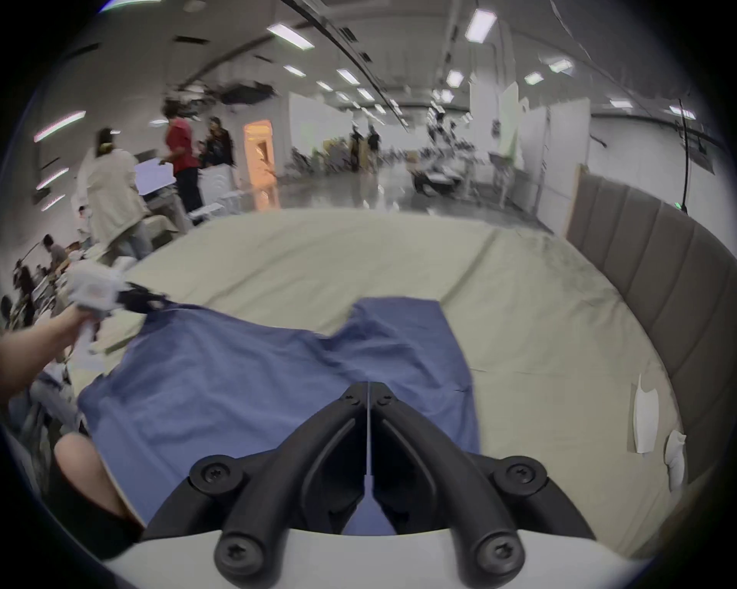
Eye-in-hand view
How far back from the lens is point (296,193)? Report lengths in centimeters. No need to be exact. 437 cm
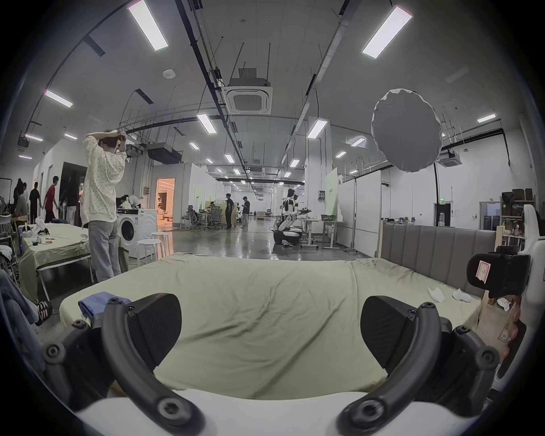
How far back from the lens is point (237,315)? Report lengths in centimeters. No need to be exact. 52 cm
